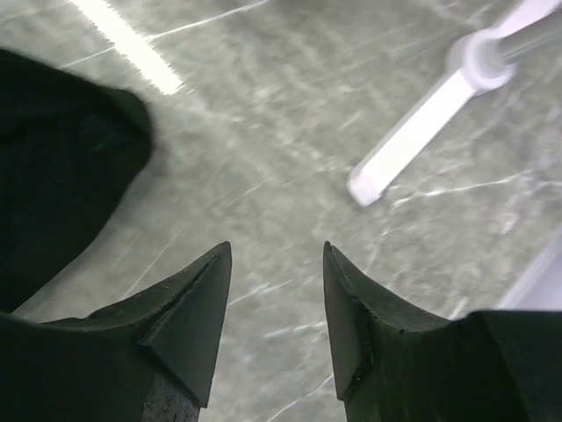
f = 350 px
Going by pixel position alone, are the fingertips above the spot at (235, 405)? yes
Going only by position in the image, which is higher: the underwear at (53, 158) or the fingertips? the underwear at (53, 158)
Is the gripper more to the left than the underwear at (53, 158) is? no
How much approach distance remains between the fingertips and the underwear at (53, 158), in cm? 11.1
